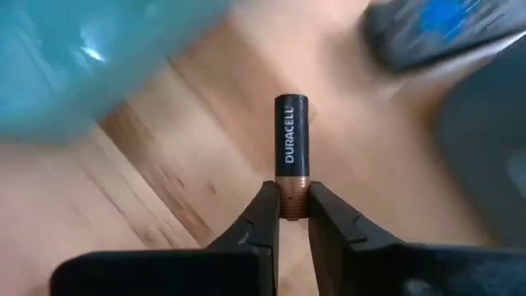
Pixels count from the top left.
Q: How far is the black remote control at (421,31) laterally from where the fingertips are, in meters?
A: Right by 0.066m
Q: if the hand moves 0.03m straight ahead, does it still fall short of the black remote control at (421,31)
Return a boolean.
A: True
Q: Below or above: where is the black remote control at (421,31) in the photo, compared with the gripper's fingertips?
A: Above
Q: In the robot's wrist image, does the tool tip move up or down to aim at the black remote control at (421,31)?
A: Up
